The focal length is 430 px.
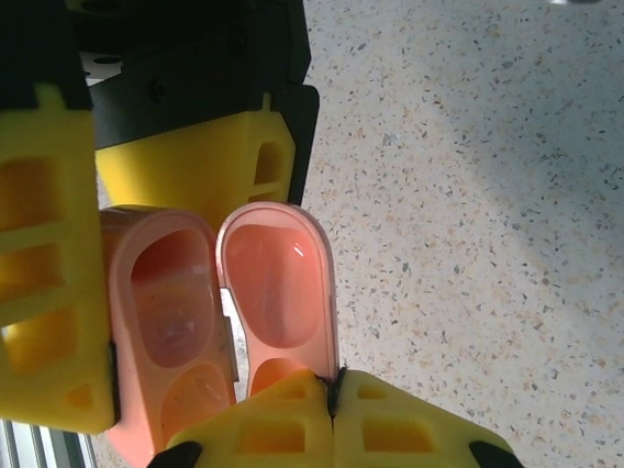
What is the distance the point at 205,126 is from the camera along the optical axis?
0.089 m

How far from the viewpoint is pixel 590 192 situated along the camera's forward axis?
0.636ft

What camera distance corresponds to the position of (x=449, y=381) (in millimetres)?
208

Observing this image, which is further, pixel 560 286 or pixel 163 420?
pixel 560 286

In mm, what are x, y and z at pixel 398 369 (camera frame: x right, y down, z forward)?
(45, 70, 220)

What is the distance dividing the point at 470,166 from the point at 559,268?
0.216ft

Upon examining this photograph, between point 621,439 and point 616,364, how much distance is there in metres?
0.031

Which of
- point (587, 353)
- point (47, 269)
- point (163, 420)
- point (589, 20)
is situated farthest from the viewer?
point (589, 20)

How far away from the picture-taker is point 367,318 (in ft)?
0.760

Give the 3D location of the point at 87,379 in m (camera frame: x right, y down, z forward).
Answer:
(-0.038, 0.025, 0.073)

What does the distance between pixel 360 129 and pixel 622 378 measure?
17.8 centimetres

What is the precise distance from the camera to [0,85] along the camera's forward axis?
5.1 centimetres

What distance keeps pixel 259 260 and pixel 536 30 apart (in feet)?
0.694

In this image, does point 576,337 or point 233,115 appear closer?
point 233,115

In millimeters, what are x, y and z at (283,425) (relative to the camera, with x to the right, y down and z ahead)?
(-5, 31, 70)

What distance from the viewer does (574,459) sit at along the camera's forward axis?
181mm

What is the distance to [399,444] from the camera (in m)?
0.070

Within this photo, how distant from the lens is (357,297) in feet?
0.774

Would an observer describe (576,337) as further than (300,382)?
Yes

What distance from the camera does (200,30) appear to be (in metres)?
0.085

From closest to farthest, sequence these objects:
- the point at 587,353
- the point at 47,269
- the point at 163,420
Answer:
the point at 47,269 < the point at 163,420 < the point at 587,353

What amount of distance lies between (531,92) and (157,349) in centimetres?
21.2
